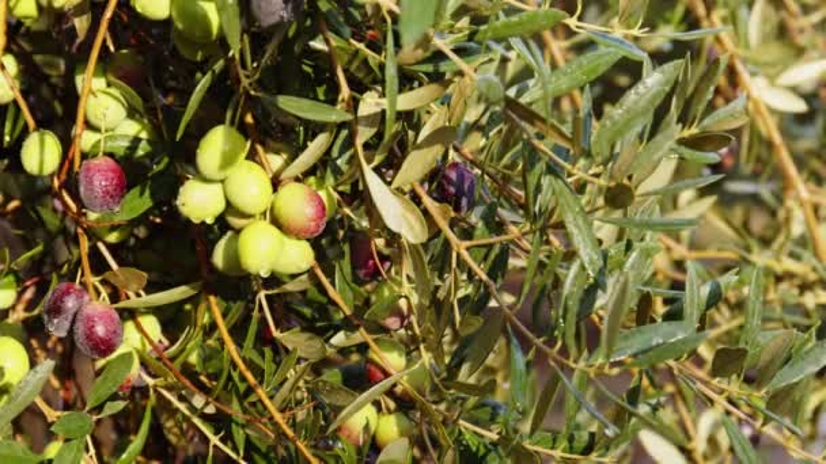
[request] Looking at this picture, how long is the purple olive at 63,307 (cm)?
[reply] 2.2
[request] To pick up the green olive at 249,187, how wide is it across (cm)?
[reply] 2.0
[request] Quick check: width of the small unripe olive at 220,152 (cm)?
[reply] 1.6
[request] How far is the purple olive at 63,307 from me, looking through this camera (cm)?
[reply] 66.1
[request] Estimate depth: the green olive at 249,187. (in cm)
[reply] 61.9
